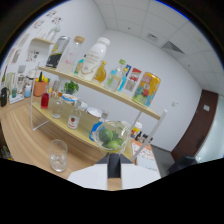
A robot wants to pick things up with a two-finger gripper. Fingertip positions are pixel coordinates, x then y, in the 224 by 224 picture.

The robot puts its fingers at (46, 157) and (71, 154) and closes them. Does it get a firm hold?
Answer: Yes

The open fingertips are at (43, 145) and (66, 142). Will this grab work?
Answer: No

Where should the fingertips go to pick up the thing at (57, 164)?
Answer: [[45, 150], [70, 154]]

